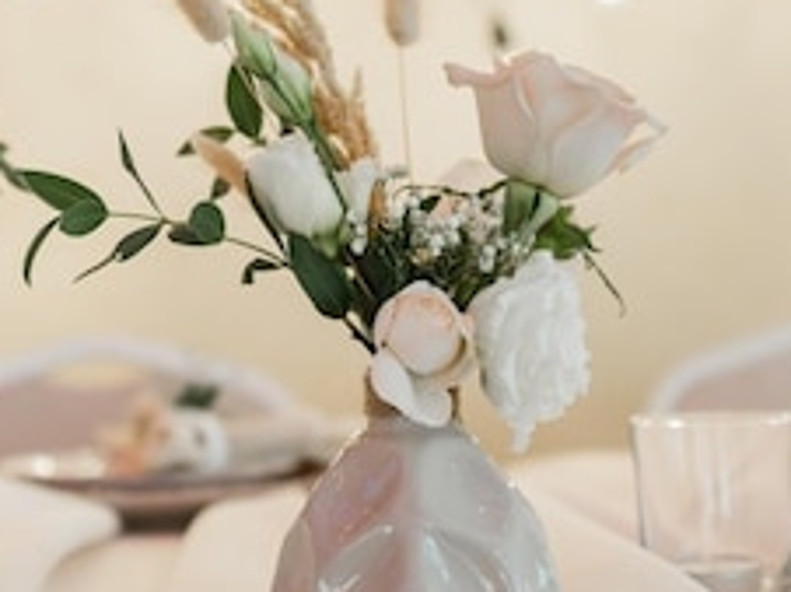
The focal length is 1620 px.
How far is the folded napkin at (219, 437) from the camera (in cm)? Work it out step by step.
Edge pixels: (99, 439), (338, 433)
True size ≈ 26.3 cm
Size in pixels = sqrt((338 - 99)^2 + (439 - 433)^2) = 239 px
Distance = focal length * true size / size in pixels = 1620 * 26.3 / 239 = 178.3 cm
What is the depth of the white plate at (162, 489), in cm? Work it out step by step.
Edge pixels: (1, 468), (317, 472)
True size ≈ 32.2 cm
Size in pixels = sqrt((317 - 1)^2 + (472 - 468)^2) = 316 px
Distance = focal length * true size / size in pixels = 1620 * 32.2 / 316 = 165.1 cm
